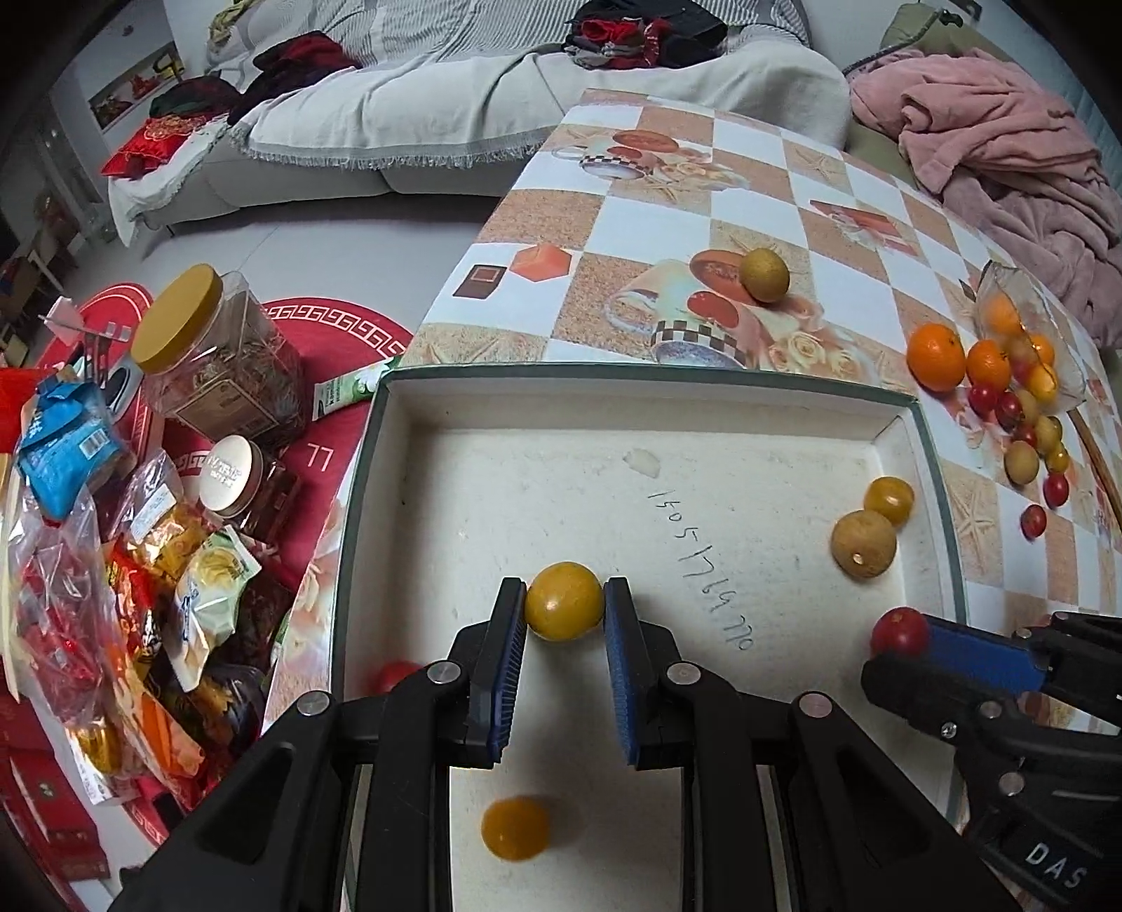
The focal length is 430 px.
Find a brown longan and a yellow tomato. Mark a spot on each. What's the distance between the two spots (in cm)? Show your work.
Brown longan: pixel (864, 544), depth ≈ 12.3 cm
Yellow tomato: pixel (563, 600), depth ≈ 11.0 cm
Difference in the image plane ≈ 10.4 cm
Depth difference = 12.3 − 11.0 = 1.3 cm
Straight-line distance = √(difference in the image plane² + depth difference²) = √(10.4² + 1.3²) = 10.5 cm
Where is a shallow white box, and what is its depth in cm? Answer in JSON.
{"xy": [632, 383], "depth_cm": 14.0}
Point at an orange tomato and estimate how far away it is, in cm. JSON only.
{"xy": [516, 828], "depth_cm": 9.5}
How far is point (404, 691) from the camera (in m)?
0.072
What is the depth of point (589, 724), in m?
0.122
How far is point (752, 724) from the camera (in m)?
0.067
